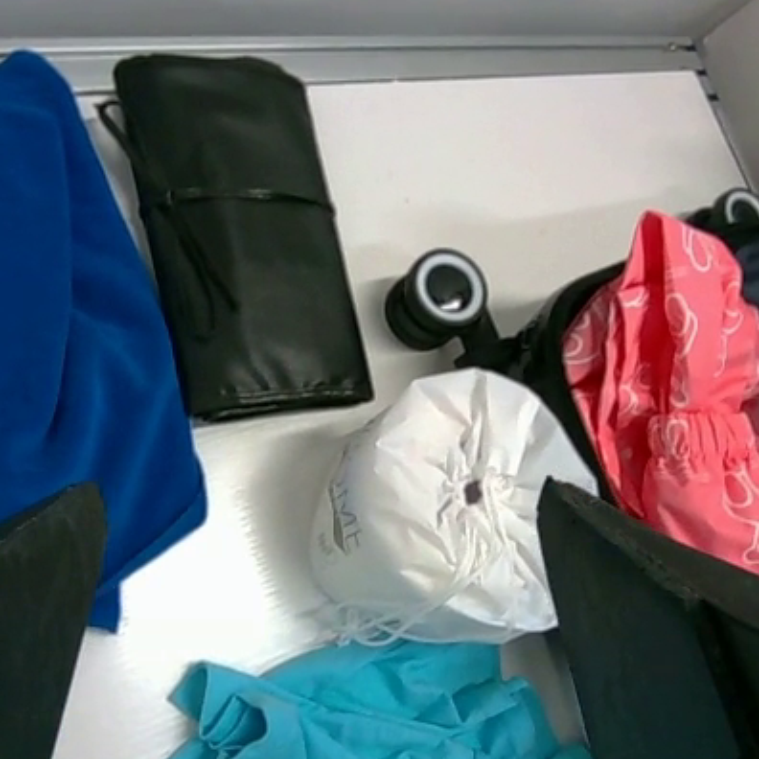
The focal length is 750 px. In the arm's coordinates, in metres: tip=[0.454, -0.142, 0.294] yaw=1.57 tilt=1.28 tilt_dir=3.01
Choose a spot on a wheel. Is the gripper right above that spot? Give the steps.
Wheel: at (436, 299)
Spot straight below the gripper: (122, 624)
Error right in the picture ≈ 0.165 m
Error up in the picture ≈ 0.198 m
Picture right, in the arm's axes = (cos(yaw), sin(yaw)) = (cos(1.57), sin(1.57)) = (0.001, 1.000)
Picture up, in the arm's axes = (-sin(yaw), cos(yaw)) = (-1.000, 0.001)
Move = error right * picture right + error up * picture up = 0.165 * (0.001, 1.000) + 0.198 * (-1.000, 0.001) = (-0.198, 0.165) m
New position = tip + move = (0.454, -0.142) + (-0.198, 0.165) = (0.256, 0.023) m
Distance to move = sqrt((-0.198)^2 + 0.165^2) = 0.258 m
Lined up (within 0.02 m)? 0.258 >= 0.02, so no
